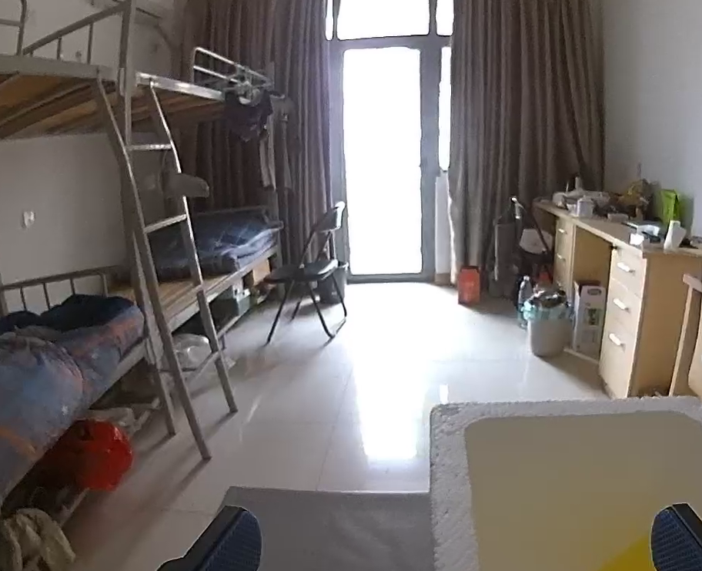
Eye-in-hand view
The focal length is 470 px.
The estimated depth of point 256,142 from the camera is 3.35 m.
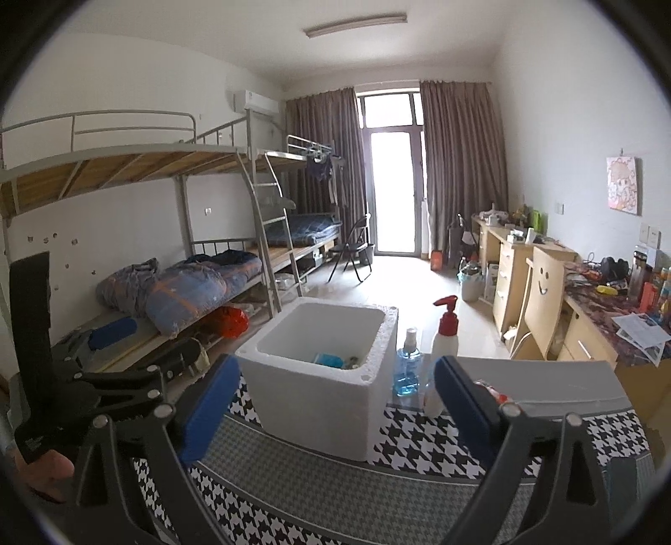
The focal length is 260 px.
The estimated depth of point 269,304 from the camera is 2.19 m.
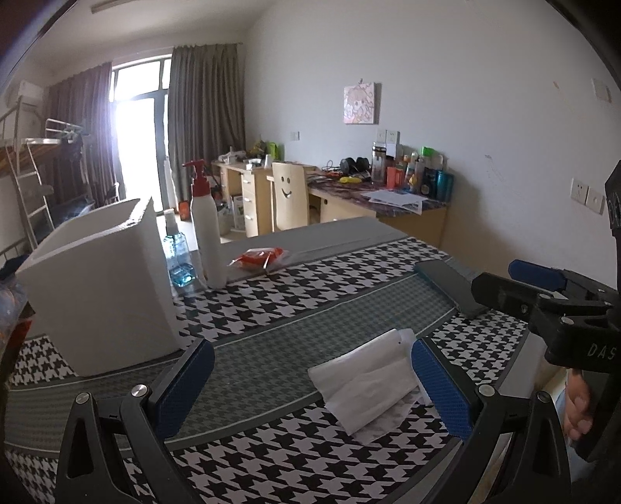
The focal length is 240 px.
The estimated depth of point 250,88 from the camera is 2.51 m.
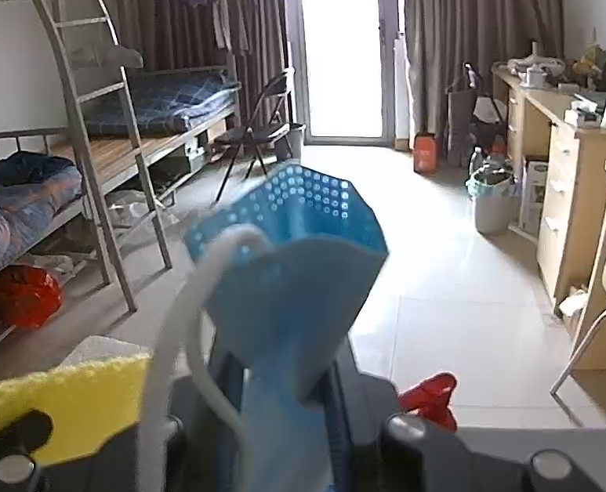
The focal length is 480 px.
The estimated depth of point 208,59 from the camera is 3.41 m.
